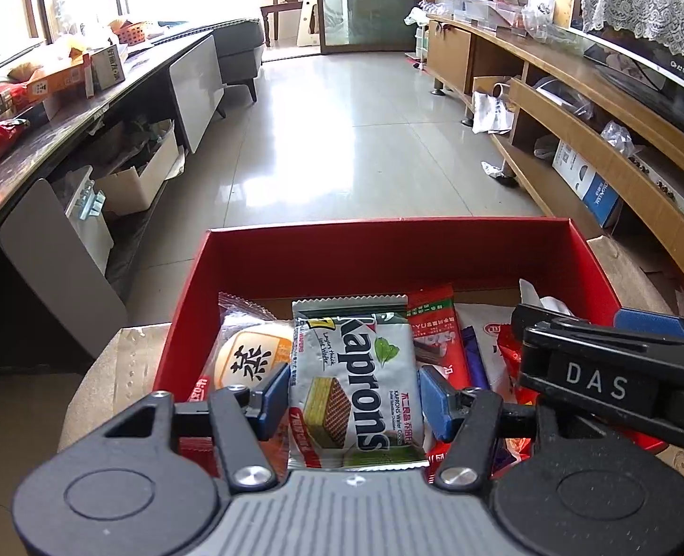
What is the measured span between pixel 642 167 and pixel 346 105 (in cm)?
115.8

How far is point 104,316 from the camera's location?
1.346 ft

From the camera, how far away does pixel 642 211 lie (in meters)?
0.365

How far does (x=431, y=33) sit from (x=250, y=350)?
1525 mm

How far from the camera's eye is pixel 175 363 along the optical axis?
178 millimetres

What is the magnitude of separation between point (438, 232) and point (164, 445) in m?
0.214

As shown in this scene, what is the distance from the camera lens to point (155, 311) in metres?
0.620

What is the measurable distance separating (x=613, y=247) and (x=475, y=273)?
18.9 cm

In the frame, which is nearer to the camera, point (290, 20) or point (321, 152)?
point (321, 152)

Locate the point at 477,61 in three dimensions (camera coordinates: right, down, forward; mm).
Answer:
(439, -719, 937)

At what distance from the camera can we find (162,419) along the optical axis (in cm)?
7.6

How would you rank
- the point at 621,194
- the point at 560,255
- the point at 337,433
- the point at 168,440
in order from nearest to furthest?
the point at 168,440 < the point at 337,433 < the point at 560,255 < the point at 621,194

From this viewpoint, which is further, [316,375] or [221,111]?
[221,111]

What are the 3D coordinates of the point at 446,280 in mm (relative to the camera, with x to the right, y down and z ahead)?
(79, 1, 257)

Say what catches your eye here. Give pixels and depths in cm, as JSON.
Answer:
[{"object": "open red cardboard box", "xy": [592, 264], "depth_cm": 19.9}]

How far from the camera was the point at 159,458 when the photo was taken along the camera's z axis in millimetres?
58

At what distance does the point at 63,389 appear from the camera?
1.316 feet

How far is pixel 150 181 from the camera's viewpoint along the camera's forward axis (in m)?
0.642
